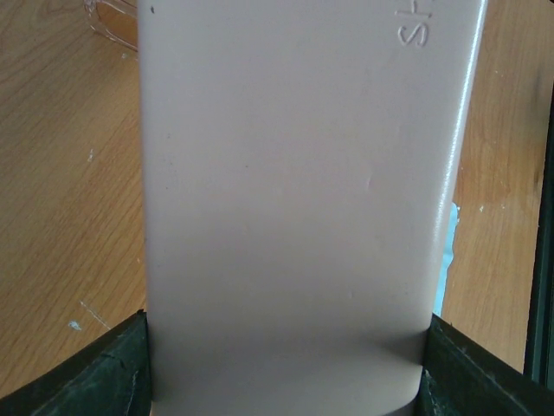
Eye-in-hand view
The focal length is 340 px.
- the sunglasses seen at (111, 26)/the pink case seen at (294, 208) closer to camera: The pink case
- spatial distance the surface at (537, 193) to the surface at (130, 133): 44 cm
- camera-to-surface at (435, 67) distance: 7 cm
- the surface at (436, 249) compared to the surface at (130, 133), nearer: The surface at (436, 249)
- the surface at (537, 193) z distance from camera: 39 cm
- which farther the surface at (258, 304) vs the surface at (85, 29): The surface at (85, 29)
- depth reading for the surface at (449, 308): 30 cm
- estimated 3D distance, the surface at (85, 29) to the pink case seen at (294, 208): 29 cm
